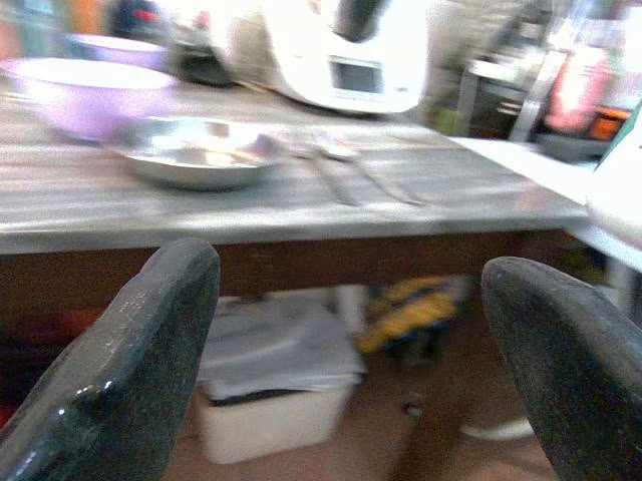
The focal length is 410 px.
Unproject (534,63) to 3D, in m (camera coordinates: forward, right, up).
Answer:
(0.840, 0.428, 0.364)

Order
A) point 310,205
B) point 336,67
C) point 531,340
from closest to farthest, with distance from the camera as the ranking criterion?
point 531,340
point 310,205
point 336,67

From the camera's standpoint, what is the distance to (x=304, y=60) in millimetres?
723

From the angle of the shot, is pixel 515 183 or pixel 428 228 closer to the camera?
pixel 428 228

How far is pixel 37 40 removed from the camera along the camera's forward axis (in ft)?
1.664

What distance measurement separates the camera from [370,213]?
0.388m

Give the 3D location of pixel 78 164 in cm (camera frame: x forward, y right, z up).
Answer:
(37.5, -22.8, 6.9)

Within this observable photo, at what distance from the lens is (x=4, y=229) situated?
0.893 feet

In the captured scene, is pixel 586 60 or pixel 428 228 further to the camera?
pixel 586 60

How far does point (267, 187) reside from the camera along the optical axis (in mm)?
399

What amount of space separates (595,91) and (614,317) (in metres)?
0.935

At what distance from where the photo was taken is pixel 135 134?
40.8cm

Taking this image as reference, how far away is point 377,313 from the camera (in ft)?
3.512

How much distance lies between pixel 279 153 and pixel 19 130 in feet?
0.916

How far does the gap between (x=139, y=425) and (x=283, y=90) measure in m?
0.718

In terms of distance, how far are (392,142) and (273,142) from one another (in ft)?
0.892

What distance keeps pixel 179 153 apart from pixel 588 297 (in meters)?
0.414

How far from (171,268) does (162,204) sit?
0.910 feet

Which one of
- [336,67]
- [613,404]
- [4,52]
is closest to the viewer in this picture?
[613,404]

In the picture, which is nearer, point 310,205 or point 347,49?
point 310,205

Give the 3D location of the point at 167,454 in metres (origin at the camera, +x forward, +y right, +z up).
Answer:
(0.076, -0.030, -0.040)

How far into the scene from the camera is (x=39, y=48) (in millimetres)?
513

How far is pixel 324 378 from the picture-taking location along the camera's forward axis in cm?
86.8
